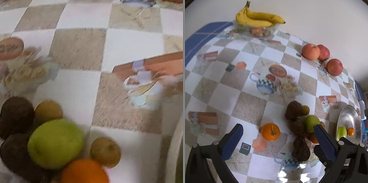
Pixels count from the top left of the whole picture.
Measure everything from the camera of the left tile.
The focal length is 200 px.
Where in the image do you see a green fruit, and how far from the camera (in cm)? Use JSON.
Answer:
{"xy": [55, 144], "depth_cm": 14.3}

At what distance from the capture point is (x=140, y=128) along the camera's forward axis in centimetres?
18.1

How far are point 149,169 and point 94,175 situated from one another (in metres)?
0.06

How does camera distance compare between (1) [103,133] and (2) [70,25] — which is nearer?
(1) [103,133]

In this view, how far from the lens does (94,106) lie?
7.81 inches

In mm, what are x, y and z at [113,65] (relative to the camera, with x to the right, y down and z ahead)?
(23, -28, 217)

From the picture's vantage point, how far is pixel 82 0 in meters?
0.29

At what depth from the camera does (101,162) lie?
0.15 m

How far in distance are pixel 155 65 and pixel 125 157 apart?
10.3cm

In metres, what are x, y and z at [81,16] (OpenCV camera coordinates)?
(-0.012, -0.102, 0.263)

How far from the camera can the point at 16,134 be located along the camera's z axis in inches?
6.55

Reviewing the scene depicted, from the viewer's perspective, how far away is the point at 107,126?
7.34 inches

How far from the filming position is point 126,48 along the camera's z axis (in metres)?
0.23

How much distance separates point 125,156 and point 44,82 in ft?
0.39

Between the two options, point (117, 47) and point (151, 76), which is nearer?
point (151, 76)

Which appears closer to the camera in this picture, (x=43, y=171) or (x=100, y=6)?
(x=43, y=171)

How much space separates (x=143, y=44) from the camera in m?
0.22

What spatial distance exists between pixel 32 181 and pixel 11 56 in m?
0.17
